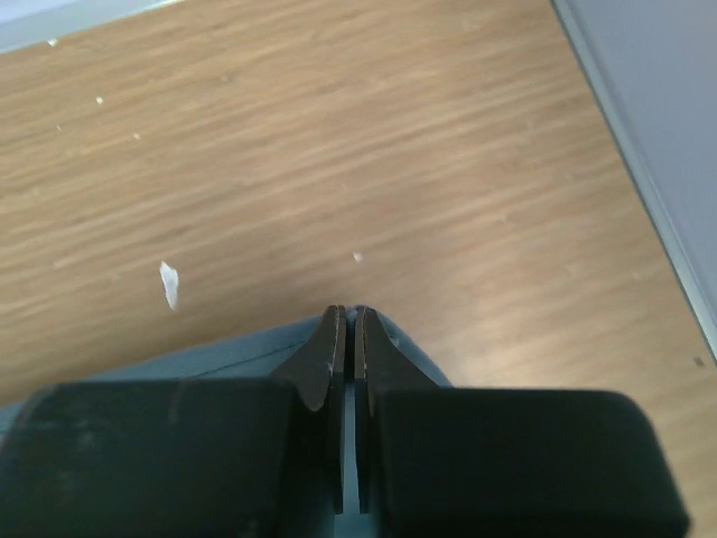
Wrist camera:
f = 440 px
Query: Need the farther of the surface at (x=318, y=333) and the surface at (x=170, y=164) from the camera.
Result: surface at (x=170, y=164)
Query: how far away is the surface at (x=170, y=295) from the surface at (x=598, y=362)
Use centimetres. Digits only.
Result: 26.4
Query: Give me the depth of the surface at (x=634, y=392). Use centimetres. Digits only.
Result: 26.1
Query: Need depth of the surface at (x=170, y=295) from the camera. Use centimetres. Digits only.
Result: 26.9
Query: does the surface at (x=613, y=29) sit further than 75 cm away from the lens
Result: Nope.
